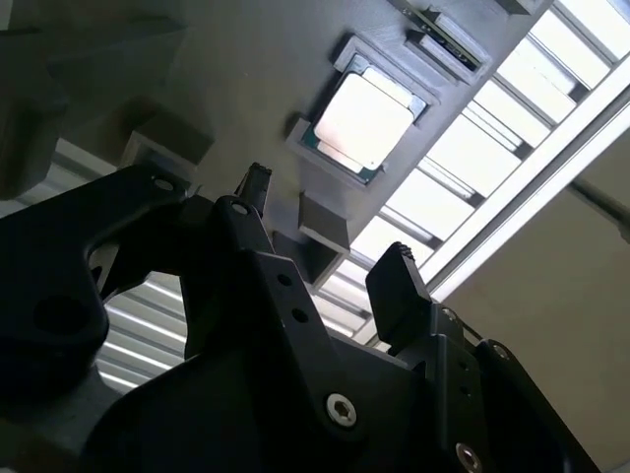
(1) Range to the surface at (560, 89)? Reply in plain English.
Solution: Maybe 21.6 cm.
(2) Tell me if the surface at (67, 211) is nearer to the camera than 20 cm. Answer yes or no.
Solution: yes
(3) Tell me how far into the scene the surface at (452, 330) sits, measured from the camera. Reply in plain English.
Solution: Roughly 11.4 cm.
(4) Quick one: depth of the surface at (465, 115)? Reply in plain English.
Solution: It's roughly 22.4 cm from the lens.
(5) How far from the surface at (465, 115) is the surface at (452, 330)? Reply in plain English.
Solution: Just about 15.4 cm.
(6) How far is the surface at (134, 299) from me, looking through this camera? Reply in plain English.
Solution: 29.2 cm or so.
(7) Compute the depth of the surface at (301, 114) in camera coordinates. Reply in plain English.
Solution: I'd say 21.5 cm.
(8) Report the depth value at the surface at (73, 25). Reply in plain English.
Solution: Somewhere near 19.1 cm.
